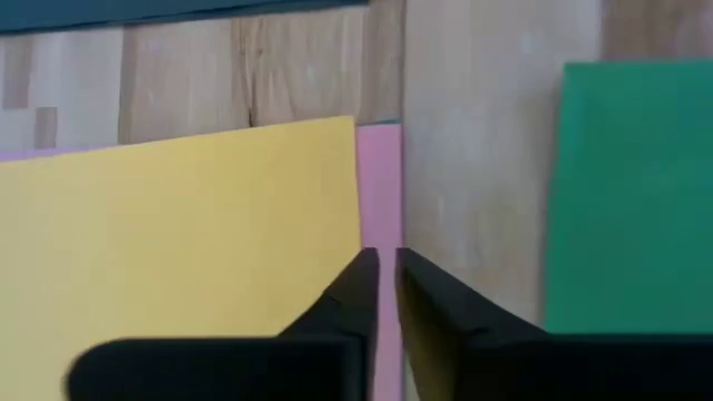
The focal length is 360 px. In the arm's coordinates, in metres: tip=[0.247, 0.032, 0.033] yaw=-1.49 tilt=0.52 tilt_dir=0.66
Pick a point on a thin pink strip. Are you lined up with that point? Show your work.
Thin pink strip: pixel (379, 201)
Where the gripper would land: (412, 259)
Offset right in the picture ≈ -0.013 m
Offset up in the picture ≈ 0.024 m
Picture right, in the arm's axes = (cos(yaw), sin(yaw)) = (cos(-1.49), sin(-1.49)) = (0.081, -0.997)
Picture up, in the arm's axes = (-sin(yaw), cos(yaw)) = (0.997, 0.081)
Move = offset right · picture right + offset up · picture up = -0.013 · (0.081, -0.997) + 0.024 · (0.997, 0.081) = (0.023, 0.015) m
Goal = tip + move = (0.247, 0.032) + (0.023, 0.015) = (0.270, 0.047) m
Length of the move = √(0.023² + 0.015²) = 0.027 m
Lined up (within 0.02 m)? 0.027 ≥ 0.02, so no
